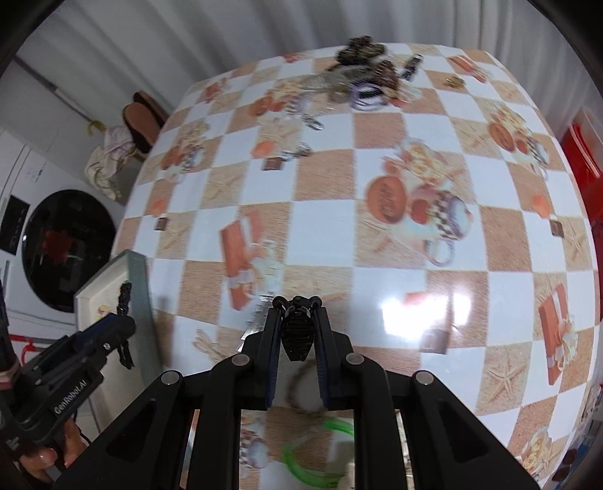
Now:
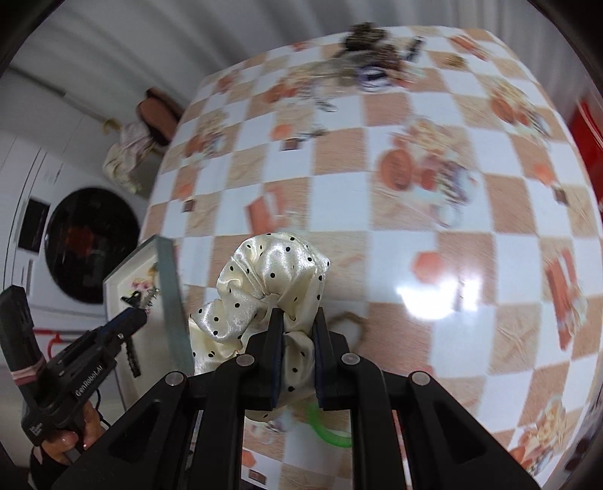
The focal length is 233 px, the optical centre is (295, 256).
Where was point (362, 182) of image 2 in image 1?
[348, 211]
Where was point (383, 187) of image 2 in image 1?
[371, 218]
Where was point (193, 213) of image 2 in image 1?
[165, 232]
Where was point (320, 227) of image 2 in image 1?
[298, 260]
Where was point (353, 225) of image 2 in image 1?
[335, 260]
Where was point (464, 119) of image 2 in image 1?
[462, 145]
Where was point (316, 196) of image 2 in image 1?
[296, 225]
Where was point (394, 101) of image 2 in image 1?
[387, 122]
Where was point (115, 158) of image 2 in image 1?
[97, 162]
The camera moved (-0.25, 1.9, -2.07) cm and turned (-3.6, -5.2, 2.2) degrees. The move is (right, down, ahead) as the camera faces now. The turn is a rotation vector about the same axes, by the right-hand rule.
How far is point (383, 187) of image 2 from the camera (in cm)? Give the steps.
Match in image 1: (371, 218)
Lens distortion: too large to triangulate
Depth ~ 21.2 cm
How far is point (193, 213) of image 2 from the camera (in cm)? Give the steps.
Match in image 1: (165, 232)
Lens distortion: too large to triangulate
Depth ~ 31.3 cm
